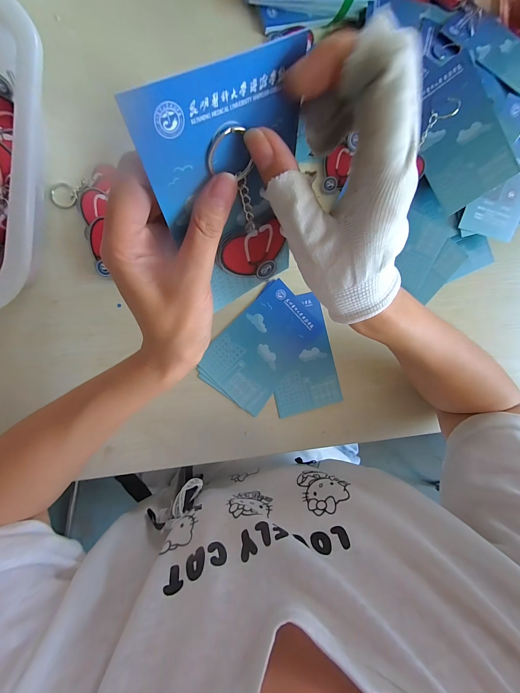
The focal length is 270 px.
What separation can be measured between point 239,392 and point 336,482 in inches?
5.28

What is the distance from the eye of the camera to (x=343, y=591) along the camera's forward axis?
0.168 metres

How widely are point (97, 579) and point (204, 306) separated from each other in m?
0.238

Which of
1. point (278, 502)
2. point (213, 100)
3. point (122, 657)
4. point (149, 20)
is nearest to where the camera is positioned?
point (213, 100)

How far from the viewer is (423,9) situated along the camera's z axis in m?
0.317

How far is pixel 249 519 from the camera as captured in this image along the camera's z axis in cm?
23.7

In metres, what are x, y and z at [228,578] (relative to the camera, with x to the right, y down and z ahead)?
(-0.023, 0.175, 0.201)

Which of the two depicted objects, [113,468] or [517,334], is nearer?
[113,468]

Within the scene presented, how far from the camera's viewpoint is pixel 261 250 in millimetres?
185

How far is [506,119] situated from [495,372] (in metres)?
0.276

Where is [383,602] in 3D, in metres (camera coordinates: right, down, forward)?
(0.079, 0.164, 0.171)

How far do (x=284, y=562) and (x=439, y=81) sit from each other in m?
0.477

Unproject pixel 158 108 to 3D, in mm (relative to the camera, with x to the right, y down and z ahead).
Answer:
(-37, -87, 97)

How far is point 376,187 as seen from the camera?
0.118m

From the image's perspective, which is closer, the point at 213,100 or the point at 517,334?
the point at 213,100

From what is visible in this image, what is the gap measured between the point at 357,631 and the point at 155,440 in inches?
9.03

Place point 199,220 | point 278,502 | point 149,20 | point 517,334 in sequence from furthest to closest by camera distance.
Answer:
point 517,334 > point 149,20 > point 278,502 > point 199,220

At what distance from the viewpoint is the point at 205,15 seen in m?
0.303

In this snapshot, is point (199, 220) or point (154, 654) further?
point (154, 654)

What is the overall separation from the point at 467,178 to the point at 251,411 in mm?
350

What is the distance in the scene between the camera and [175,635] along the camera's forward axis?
0.563ft

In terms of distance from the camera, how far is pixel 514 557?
0.574 feet

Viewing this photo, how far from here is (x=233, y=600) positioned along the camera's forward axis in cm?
18.7
